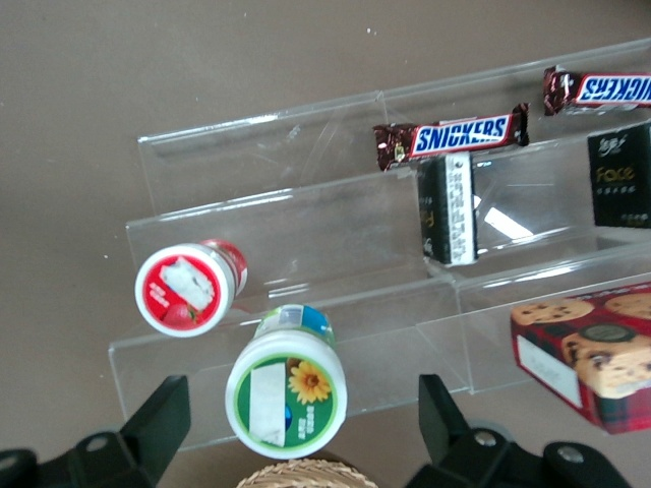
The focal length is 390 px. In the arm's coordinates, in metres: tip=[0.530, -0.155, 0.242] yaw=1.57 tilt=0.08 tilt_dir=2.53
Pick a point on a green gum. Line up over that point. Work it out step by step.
Green gum: at (285, 393)
Spot straight below the gripper: (306, 363)
Gap right in the picture ≈ -0.010 m
Gap up in the picture ≈ -0.013 m
Picture right, in the arm's axes = (cos(yaw), sin(yaw)) = (cos(1.57), sin(1.57)) = (0.001, 1.000)
Picture up, in the arm's axes = (-sin(yaw), cos(yaw)) = (-1.000, 0.001)
Move = gap right × picture right + gap up × picture up = -0.010 × (0.001, 1.000) + (-0.013) × (-1.000, 0.001) = (0.013, -0.010) m
Goal = tip + move = (0.530, -0.155) + (0.013, -0.010) = (0.543, -0.165) m
Distance to move = √(0.013² + (-0.010)²) = 0.016 m
Lined up to begin with (within 0.02 m)? 0.016 < 0.02, so yes
